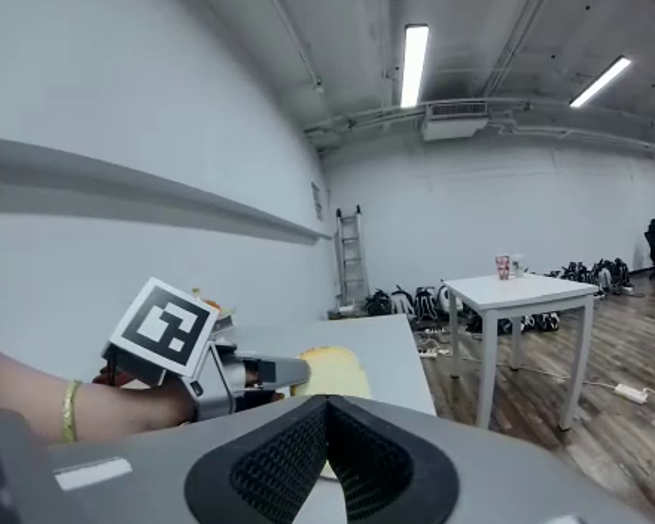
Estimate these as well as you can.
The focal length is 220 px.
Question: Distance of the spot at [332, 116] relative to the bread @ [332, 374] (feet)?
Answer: 11.0

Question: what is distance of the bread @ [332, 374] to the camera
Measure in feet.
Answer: 0.8

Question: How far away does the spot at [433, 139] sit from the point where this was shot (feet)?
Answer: 10.9

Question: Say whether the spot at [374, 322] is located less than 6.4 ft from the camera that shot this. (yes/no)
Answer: yes

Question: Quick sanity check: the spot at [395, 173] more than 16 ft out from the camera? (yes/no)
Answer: no

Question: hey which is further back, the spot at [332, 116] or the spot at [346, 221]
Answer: spot at [346, 221]

